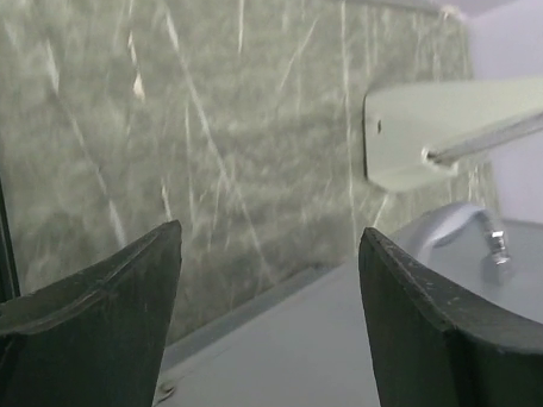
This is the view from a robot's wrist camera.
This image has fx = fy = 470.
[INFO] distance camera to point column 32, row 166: 0.284 m
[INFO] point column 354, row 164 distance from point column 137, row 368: 0.415 m
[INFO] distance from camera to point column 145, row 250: 0.118 m
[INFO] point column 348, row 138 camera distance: 0.495 m
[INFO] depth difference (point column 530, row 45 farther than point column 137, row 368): 0.590 m
